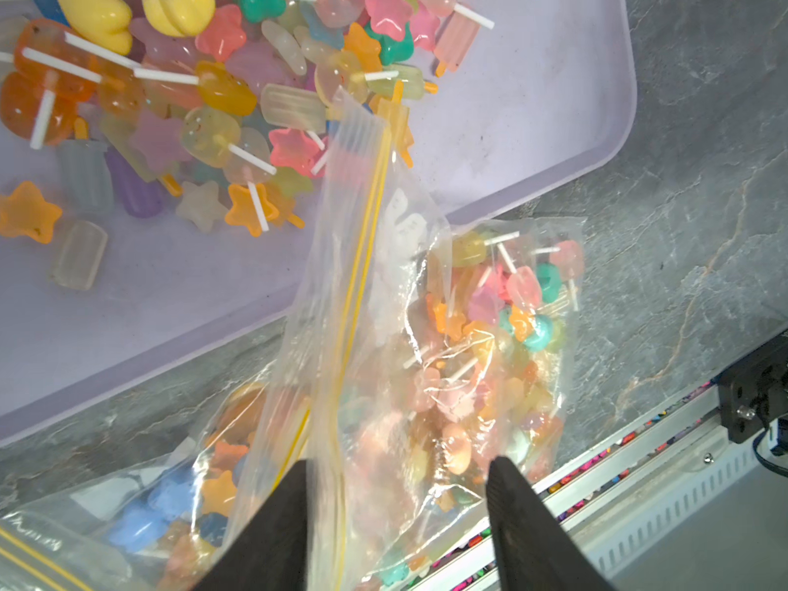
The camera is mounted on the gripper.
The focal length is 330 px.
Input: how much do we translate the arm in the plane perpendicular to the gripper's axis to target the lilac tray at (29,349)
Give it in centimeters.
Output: left by 15.7 centimetres; up by 0.3 centimetres
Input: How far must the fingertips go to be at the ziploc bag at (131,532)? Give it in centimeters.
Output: about 15.0 centimetres
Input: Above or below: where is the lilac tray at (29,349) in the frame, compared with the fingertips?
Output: above
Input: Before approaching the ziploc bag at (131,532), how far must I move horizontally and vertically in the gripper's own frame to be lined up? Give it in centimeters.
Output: left by 12.5 centimetres; down by 7.8 centimetres
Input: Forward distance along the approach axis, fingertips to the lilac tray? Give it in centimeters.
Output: about 5.4 centimetres
